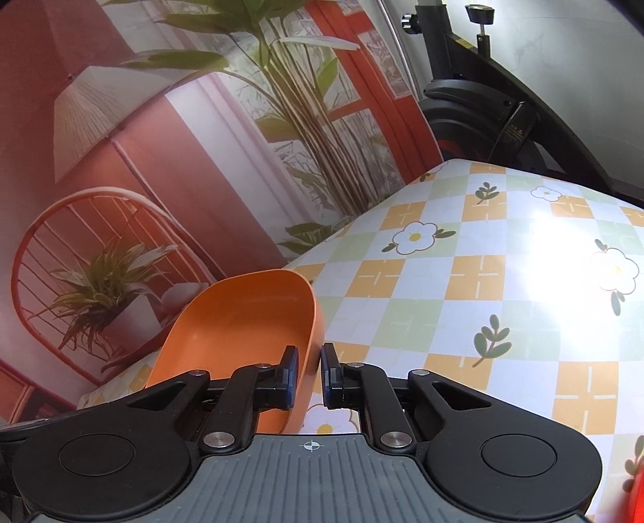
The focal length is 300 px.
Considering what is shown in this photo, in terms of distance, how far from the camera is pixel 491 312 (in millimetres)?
222

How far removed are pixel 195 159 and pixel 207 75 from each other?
5.73 inches

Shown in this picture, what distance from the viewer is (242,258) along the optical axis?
1.846 ft

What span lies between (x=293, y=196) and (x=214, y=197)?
0.142 metres

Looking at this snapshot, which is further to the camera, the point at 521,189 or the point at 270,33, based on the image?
the point at 270,33

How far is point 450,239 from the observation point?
0.997ft

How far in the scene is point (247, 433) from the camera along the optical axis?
0.060 m

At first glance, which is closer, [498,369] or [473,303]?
[498,369]

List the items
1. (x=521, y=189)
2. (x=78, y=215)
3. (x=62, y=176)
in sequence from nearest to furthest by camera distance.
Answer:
(x=521, y=189) → (x=62, y=176) → (x=78, y=215)

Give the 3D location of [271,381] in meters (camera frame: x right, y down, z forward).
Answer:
(-0.013, 0.034, 0.097)

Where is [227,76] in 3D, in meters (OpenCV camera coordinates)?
(-0.132, -0.332, 0.394)

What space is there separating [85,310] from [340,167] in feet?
1.874

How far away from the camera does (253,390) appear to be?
0.270ft

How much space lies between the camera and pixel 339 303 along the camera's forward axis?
1.083 feet

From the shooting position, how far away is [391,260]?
1.094ft

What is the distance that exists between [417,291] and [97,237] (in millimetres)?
503

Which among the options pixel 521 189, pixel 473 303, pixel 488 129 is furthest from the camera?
pixel 488 129

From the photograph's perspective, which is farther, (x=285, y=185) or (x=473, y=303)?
(x=285, y=185)

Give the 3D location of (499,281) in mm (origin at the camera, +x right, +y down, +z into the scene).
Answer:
(175, 0, 236)

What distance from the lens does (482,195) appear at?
1.057 ft

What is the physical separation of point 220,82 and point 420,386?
503 mm

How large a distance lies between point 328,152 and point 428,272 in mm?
325

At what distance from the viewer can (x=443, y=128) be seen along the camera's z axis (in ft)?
1.949
